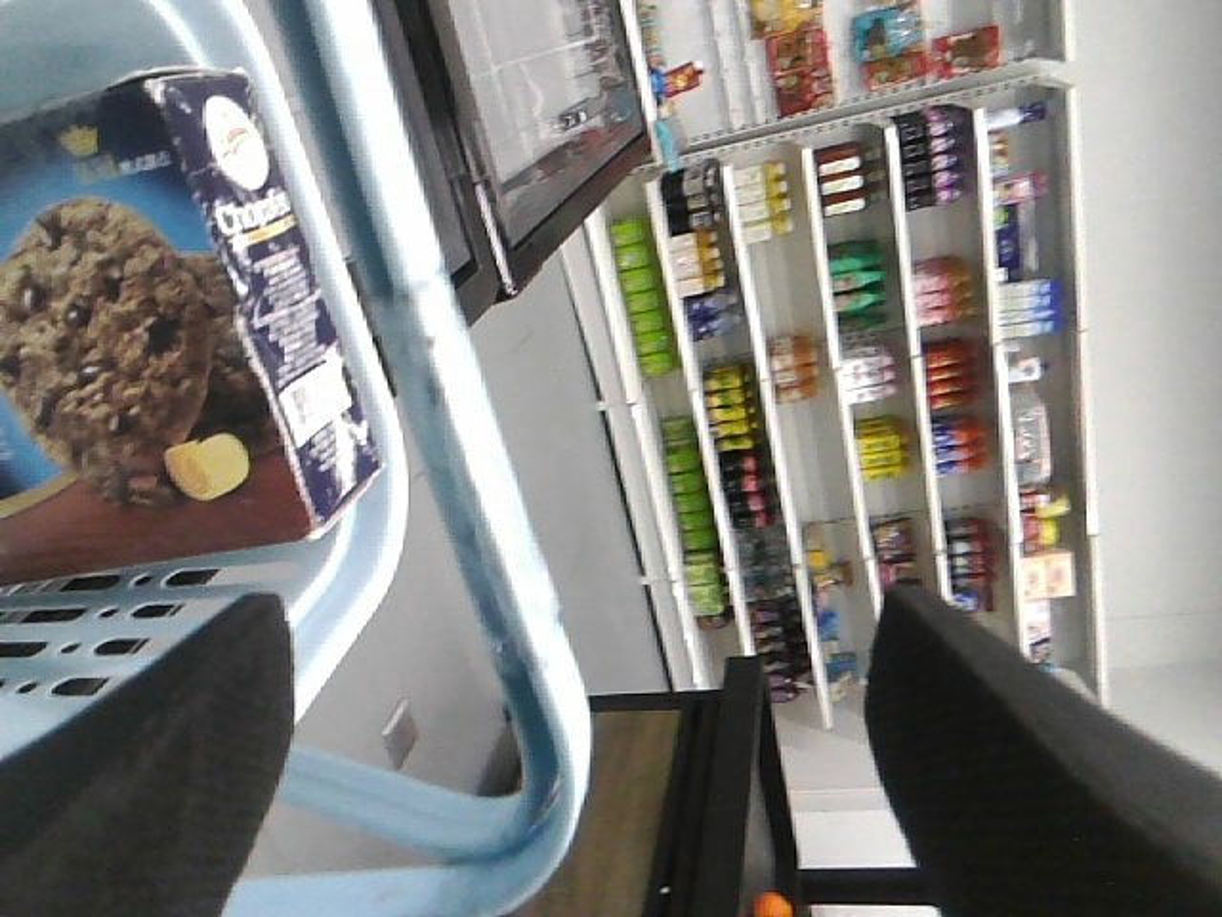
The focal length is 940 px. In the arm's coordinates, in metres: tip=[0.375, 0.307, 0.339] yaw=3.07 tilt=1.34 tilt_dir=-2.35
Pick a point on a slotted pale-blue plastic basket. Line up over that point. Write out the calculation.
Slotted pale-blue plastic basket: at (461, 480)
Where the gripper would land: left of the image
Gap right in the image ≈ 0.006 m
Gap up in the image ≈ 0.029 m
Image right, in the arm's axes = (cos(yaw), sin(yaw)) = (cos(3.07), sin(3.07)) = (-0.997, 0.072)
Image up, in the arm's axes = (-sin(yaw), cos(yaw)) = (-0.072, -0.997)
Move = gap right × image right + gap up × image up = 0.006 × (-0.997, 0.072) + 0.029 × (-0.072, -0.997) = (-0.008, -0.028) m
New position = tip + move = (0.375, 0.307) + (-0.008, -0.028) = (0.367, 0.279) m
Length of the move = √((-0.008)² + (-0.028)²) = 0.029 m
Lined up before moving (within 0.02 m)? 0.029 ≥ 0.02, so no
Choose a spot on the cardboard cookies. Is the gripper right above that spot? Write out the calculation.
Cardboard cookies: at (174, 325)
Where the gripper would land: left of the image
Gap right in the image ≈ 0.048 m
Gap up in the image ≈ 0.101 m
Image right, in the arm's axes = (cos(yaw), sin(yaw)) = (cos(3.07), sin(3.07)) = (-0.997, 0.072)
Image up, in the arm's axes = (-sin(yaw), cos(yaw)) = (-0.072, -0.997)
Move = gap right × image right + gap up × image up = 0.048 × (-0.997, 0.072) + 0.101 × (-0.072, -0.997) = (-0.055, -0.097) m
New position = tip + move = (0.375, 0.307) + (-0.055, -0.097) = (0.320, 0.210) m
Length of the move = √((-0.055)² + (-0.097)²) = 0.112 m
Lined up (within 0.02 m)? 0.112 ≥ 0.02, so no
